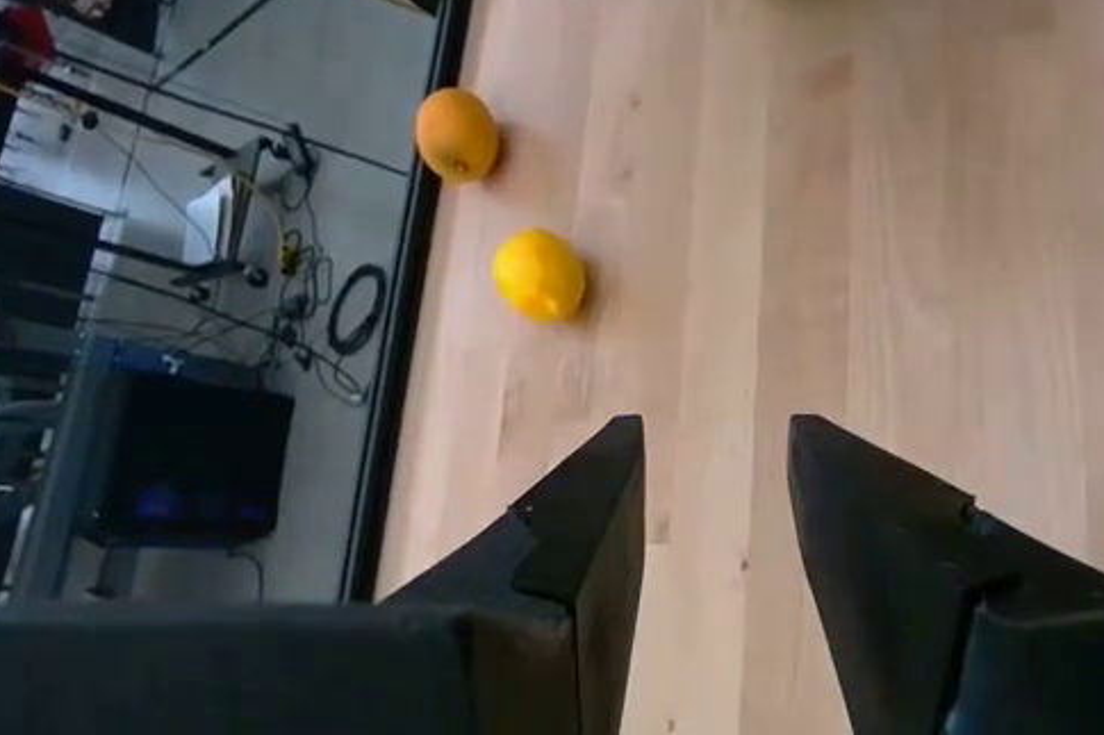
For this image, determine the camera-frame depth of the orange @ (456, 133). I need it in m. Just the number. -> 0.518
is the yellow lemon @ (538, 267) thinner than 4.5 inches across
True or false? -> True
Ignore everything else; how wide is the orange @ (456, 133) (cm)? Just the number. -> 5.7
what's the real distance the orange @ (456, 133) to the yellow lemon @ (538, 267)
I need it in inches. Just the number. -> 6.1
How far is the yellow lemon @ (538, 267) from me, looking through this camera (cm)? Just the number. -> 42.7
